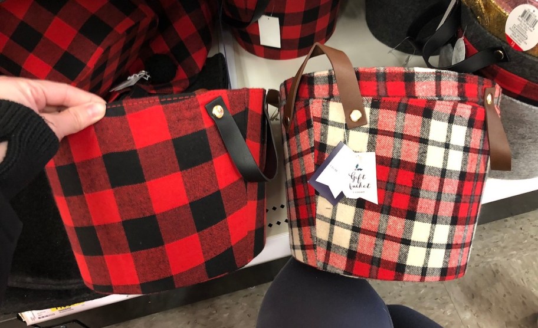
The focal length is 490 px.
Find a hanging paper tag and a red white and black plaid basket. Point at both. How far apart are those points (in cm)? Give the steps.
Hanging paper tag: at (346, 176), depth ≈ 49.2 cm
Red white and black plaid basket: at (406, 167), depth ≈ 48.4 cm
Offset in the image plane ≈ 5.9 cm
Depth offset = 49.2 - 48.4 = 0.8 cm
Straight-line distance = √(offset in the image plane² + depth offset²) = √(5.9² + 0.8²) = 6.0 cm
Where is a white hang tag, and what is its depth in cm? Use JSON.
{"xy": [336, 170], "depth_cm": 49.1}
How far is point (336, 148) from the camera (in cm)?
49.0
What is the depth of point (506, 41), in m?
0.49
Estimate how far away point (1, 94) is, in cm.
39.9
